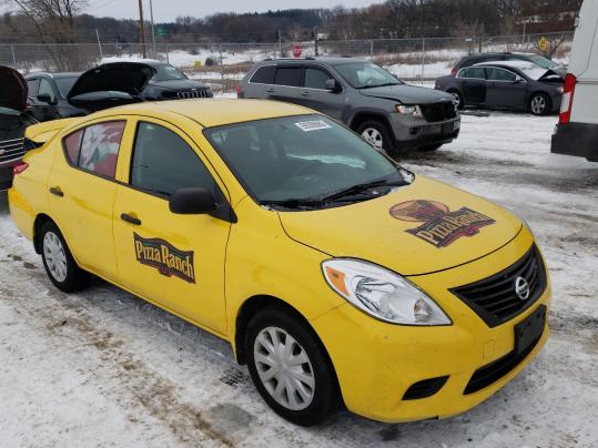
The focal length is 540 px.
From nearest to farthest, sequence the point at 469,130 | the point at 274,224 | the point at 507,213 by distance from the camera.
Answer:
the point at 274,224 → the point at 507,213 → the point at 469,130

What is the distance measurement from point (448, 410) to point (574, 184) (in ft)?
20.0

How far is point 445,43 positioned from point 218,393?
105 feet

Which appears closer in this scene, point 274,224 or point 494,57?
point 274,224

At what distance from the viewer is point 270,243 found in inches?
111

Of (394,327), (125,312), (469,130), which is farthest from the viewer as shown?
(469,130)

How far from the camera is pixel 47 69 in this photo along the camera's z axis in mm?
25837

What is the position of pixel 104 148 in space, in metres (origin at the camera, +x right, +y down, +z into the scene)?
(-1.45, -0.57, 4.01)

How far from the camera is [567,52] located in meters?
31.3

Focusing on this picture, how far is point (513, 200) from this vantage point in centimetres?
692

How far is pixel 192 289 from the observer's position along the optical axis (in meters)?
3.26

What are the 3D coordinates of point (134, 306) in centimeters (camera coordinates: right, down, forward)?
(-133, 67, 436)

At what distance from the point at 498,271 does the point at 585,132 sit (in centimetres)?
521

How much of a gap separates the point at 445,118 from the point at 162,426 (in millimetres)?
7710

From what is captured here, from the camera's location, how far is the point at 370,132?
9.37m

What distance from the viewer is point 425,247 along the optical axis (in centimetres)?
273

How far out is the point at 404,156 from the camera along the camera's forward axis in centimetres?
1003

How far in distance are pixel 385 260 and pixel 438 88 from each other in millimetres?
14825

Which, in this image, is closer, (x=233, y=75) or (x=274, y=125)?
(x=274, y=125)

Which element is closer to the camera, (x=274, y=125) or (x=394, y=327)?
(x=394, y=327)

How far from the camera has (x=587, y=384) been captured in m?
3.21

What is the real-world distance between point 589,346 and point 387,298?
6.24 ft

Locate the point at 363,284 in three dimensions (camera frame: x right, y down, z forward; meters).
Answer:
(0.30, 0.28, 2.55)
